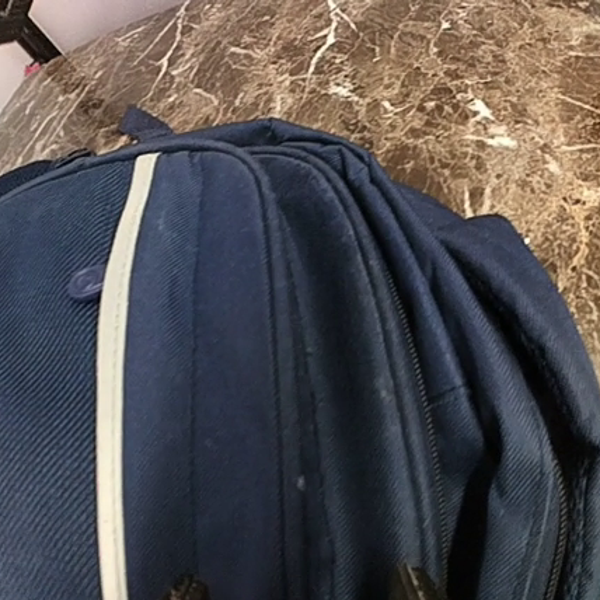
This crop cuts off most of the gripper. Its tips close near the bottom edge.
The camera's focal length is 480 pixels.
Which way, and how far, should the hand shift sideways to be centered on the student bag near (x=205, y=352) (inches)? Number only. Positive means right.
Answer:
-1
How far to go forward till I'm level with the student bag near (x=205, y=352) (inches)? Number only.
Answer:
2
